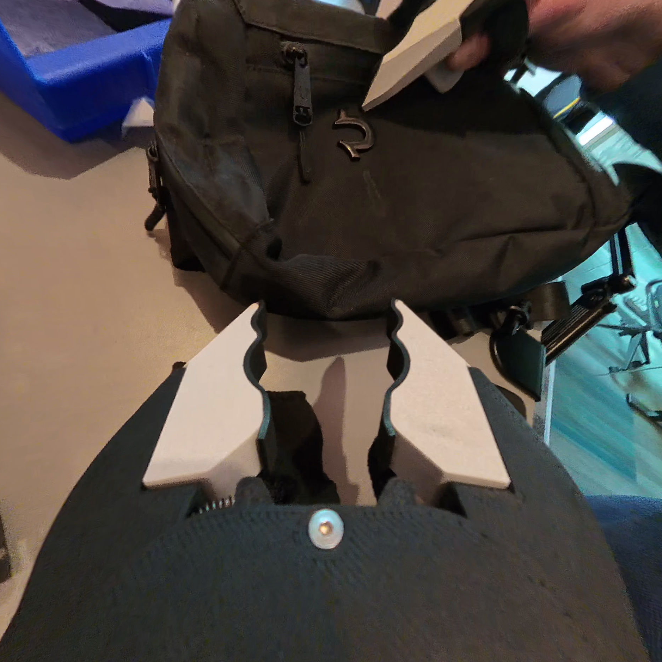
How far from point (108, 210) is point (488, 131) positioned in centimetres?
27.6

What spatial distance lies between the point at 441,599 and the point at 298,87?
22.4 centimetres

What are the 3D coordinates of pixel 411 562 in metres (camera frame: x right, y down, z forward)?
(0.013, 0.037, 0.045)

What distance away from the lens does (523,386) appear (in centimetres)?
26.8

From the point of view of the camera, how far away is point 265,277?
13.6cm

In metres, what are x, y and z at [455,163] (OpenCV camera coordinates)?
(0.089, -0.120, 0.206)

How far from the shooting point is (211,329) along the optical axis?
0.181 m

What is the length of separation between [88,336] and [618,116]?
39.4cm

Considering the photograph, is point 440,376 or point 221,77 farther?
point 221,77

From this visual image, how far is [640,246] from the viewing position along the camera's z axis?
315.8cm

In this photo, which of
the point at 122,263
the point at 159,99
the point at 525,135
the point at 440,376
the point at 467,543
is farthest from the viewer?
the point at 525,135

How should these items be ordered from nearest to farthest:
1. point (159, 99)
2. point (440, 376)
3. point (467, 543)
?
point (467, 543) < point (440, 376) < point (159, 99)

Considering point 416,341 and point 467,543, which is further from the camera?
point 416,341

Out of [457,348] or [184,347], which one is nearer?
[184,347]

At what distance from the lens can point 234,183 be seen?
0.147m

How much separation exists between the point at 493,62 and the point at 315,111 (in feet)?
0.427

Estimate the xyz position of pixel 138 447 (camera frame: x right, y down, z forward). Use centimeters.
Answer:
(-4.5, 2.7, 6.6)

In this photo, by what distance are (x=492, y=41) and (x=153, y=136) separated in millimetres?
234

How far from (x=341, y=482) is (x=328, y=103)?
0.247 metres

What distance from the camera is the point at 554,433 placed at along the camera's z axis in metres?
1.821

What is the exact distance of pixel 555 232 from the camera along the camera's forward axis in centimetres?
20.8

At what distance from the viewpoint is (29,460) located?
13.1 cm

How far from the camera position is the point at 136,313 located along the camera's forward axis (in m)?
0.167
